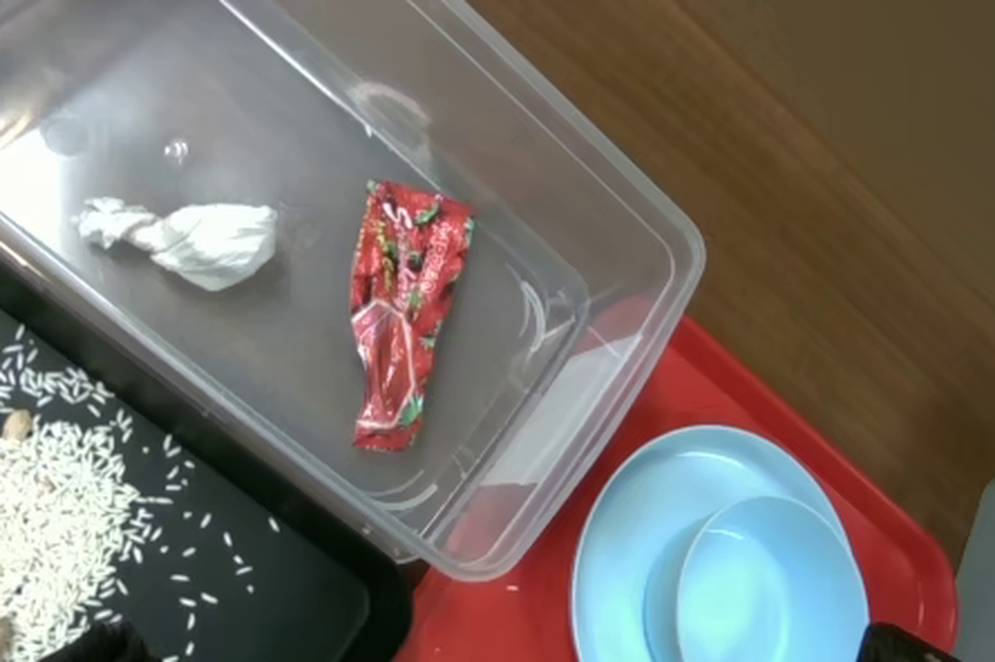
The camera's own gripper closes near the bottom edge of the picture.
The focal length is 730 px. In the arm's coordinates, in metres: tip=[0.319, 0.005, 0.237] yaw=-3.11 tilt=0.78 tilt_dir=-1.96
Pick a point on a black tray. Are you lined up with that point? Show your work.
Black tray: pixel (318, 625)
Going straight down, the gripper lands at: (293, 604)
Offset right in the picture ≈ 0.012 m
Offset up in the picture ≈ -0.008 m
Picture right, in the arm's axes = (cos(yaw), sin(yaw)) = (cos(-3.11), sin(-3.11)) = (-1.000, -0.032)
Picture up, in the arm's axes = (-sin(yaw), cos(yaw)) = (0.032, -1.000)
Move = offset right × picture right + offset up × picture up = 0.012 × (-1.000, -0.032) + (-0.008) × (0.032, -1.000) = (-0.012, 0.008) m
Goal = tip + move = (0.319, 0.005) + (-0.012, 0.008) = (0.307, 0.013) m
Length of the move = √((-0.012)² + 0.008²) = 0.014 m
Lined up (within 0.02 m)? 0.014 < 0.02, so yes
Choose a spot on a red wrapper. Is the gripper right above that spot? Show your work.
Red wrapper: pixel (412, 242)
Going straight down, the gripper lands at: (293, 604)
Offset right in the picture ≈ 0.043 m
Offset up in the picture ≈ 0.174 m
Picture right, in the arm's axes = (cos(yaw), sin(yaw)) = (cos(-3.11), sin(-3.11)) = (-1.000, -0.032)
Picture up, in the arm's axes = (-sin(yaw), cos(yaw)) = (0.032, -1.000)
Move = offset right × picture right + offset up × picture up = 0.043 × (-1.000, -0.032) + 0.174 × (0.032, -1.000) = (-0.037, -0.175) m
Goal = tip + move = (0.319, 0.005) + (-0.037, -0.175) = (0.282, -0.170) m
Length of the move = √((-0.037)² + (-0.175)²) = 0.179 m
Lined up (within 0.02 m)? 0.179 ≥ 0.02, so no
